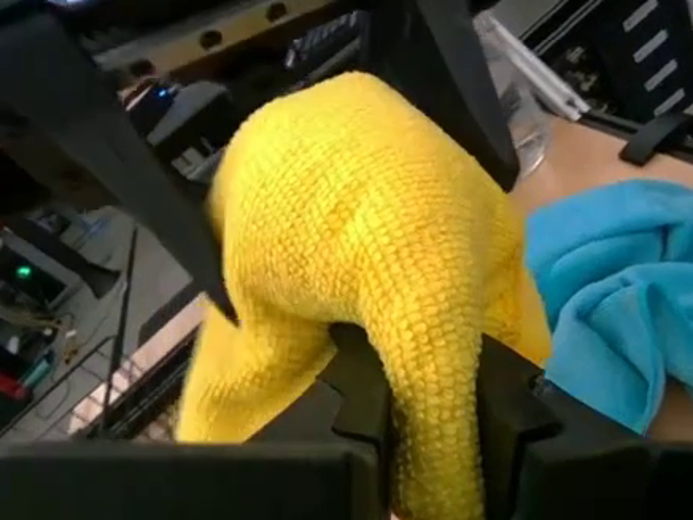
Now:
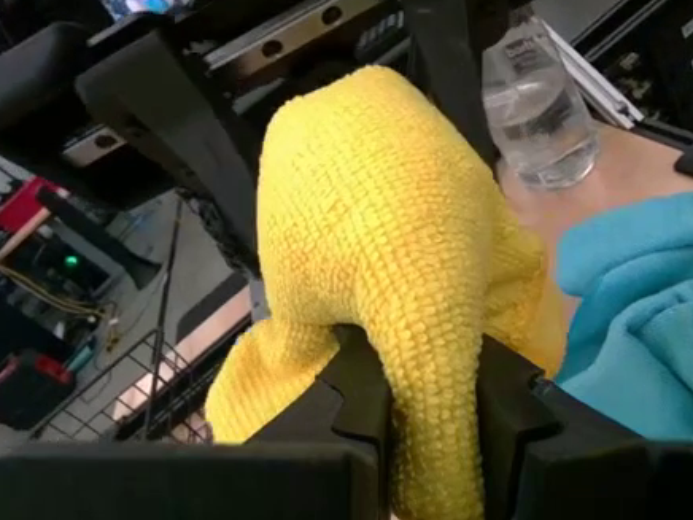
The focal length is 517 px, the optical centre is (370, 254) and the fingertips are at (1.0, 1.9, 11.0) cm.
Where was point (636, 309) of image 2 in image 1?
[584, 294]
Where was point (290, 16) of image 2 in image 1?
[226, 10]
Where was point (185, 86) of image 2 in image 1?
[87, 80]
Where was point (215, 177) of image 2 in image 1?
[122, 180]
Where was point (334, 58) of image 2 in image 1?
[266, 61]
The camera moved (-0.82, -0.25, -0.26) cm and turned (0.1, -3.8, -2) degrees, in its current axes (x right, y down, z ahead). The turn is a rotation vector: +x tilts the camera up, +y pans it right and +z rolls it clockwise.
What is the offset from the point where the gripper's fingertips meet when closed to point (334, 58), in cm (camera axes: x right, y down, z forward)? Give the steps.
Match in image 1: (266, 61)
Lens distortion: small
With the camera's turn undone = (266, 61) rotated by (-0.1, 3.8, 2) degrees = (308, 61)
Parallax in x = 308 - 334 = -26 px
Pixels from centre = 308 - 370 = -62 px
Depth = (focal length · move right - pixels from centre · move ahead) / parallax = (517 · (-0.82) - (-62) · (-0.26)) / (-26) = (-423.94 - 16.12) / (-26) = -440.06 / (-26) = 16.9 cm
Right of the camera = (x - centre x) · depth / focal length = (334 - 370) · 16.9 / 517 = -1.2 cm
Down from the camera = (y - centre y) · depth / focal length = (58 - 254) · 16.9 / 517 = -6.4 cm
Offset = (right, down, depth) - fingertips = (-1.2, -6.4, 16.9) - (1.0, 1.9, 11.0) = (-2.2, -8.3, 5.9) cm
Between the fingers? no
